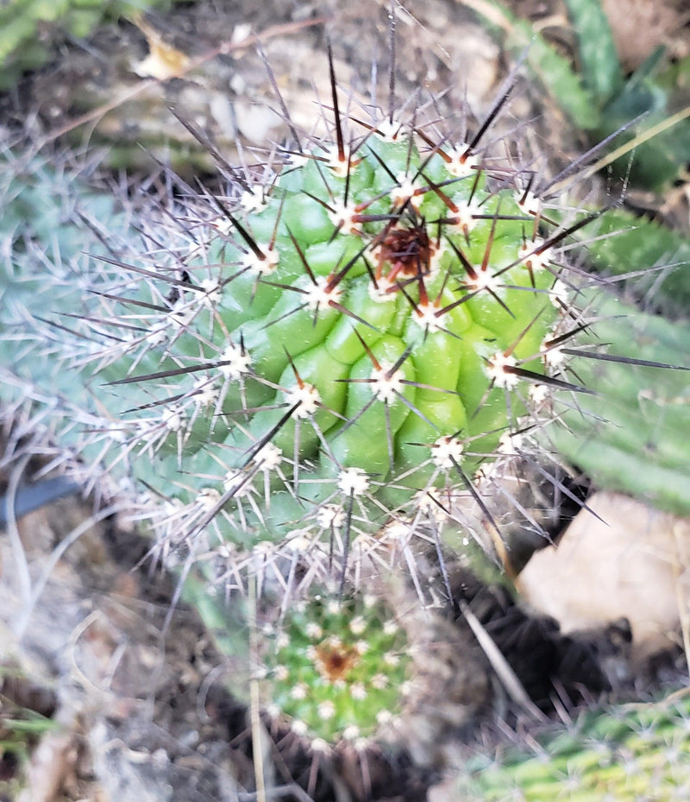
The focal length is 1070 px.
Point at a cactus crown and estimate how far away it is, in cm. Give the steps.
Pixel: (334, 339)
Endpoints: (109, 467), (586, 218)
Apparent size = √((586 − 109)² + (467 − 218)²) = 538 px
Physical size ≈ 8.1 cm
Depth = focal length × physical size / apparent size = 1070 × 8.1 / 538 = 16.1 cm
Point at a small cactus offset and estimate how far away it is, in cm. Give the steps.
Pixel: (337, 667)
Endpoints: (320, 738), (358, 596)
Apparent size = √((358 − 320)² + (738 − 596)²) = 147 px
Physical size ≈ 3.0 cm
Depth = focal length × physical size / apparent size = 1070 × 3.0 / 147 = 21.8 cm
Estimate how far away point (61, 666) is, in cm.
26.1
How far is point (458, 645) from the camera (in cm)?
25.3
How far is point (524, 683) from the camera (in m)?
0.259
